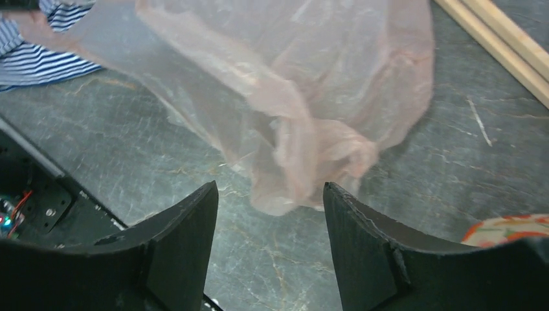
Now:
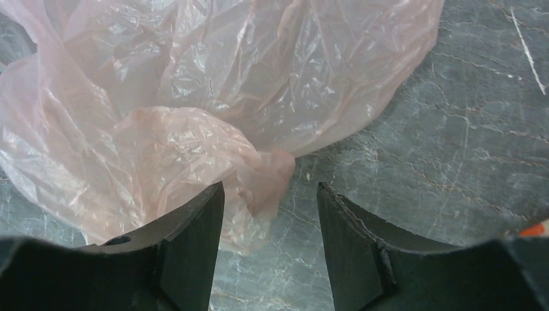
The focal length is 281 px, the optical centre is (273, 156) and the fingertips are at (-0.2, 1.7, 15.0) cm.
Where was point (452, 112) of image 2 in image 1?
[434, 152]
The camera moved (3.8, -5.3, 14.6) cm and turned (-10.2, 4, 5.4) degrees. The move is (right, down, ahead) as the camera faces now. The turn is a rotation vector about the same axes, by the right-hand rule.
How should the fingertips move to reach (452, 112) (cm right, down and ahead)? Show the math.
In image 1: (434, 152)
Lens distortion: small
Without the rotation = (434, 152) rotated by (10.2, -4, -5.4) degrees = (409, 88)
Parallax in x = 409 - 452 = -43 px
Pixels from centre = 409 - 273 = 136 px
Depth = (focal length * move right - pixels from centre * move ahead) / parallax = (281 * 3.8 - 136 * 14.6) / (-43) = (1067.8 - 1985.6) / (-43) = -917.8 / (-43) = 21.3 cm
Right of the camera ≈ 13.7 cm
Down from the camera ≈ -3.4 cm
Offset = (right, down, depth) - fingertips = (13.7, -3.4, 21.3) - (-0.2, 1.7, 15.0) = (13.9, -5.1, 6.3) cm
Between the fingers? no
